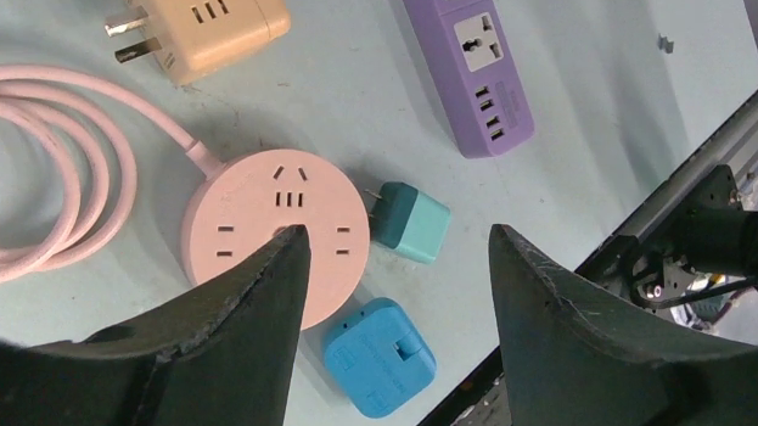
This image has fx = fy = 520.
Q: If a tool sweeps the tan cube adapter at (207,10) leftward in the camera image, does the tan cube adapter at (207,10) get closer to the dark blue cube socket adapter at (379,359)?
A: No.
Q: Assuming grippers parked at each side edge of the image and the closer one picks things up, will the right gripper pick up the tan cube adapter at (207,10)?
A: No.
